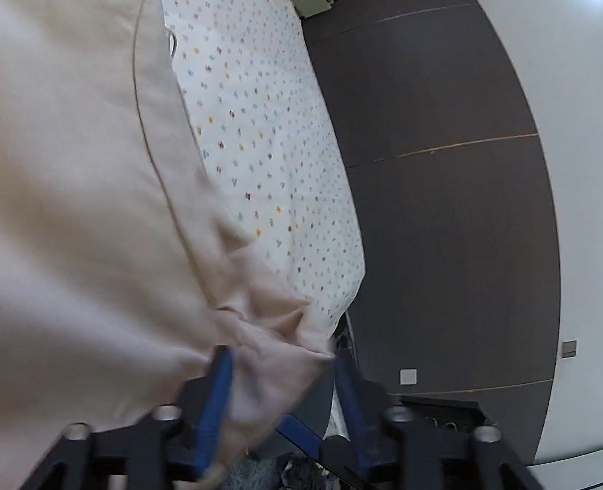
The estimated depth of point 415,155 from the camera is 43.0in.
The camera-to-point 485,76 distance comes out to 36.2in.
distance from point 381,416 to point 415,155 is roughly 46.1in
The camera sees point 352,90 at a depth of 47.5in.
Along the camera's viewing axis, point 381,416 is 2.9in out.
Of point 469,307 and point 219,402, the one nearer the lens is point 219,402.
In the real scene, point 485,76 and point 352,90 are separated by 23.0in, point to point.
